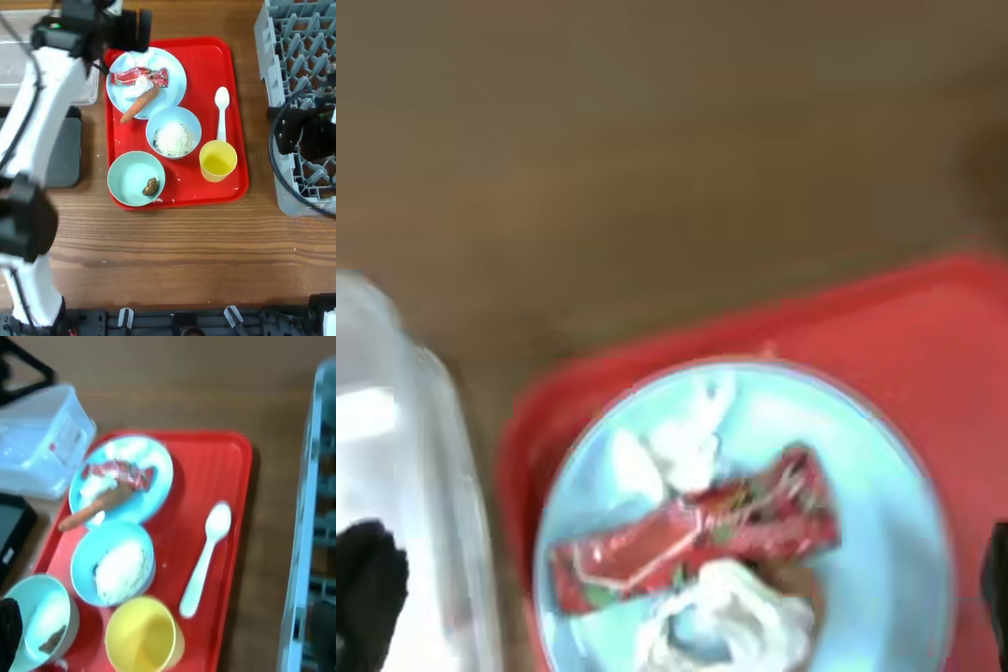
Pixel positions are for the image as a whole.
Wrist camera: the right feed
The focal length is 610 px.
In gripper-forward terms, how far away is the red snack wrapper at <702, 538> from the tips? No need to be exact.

Roughly 14 centimeters ahead of the tips.

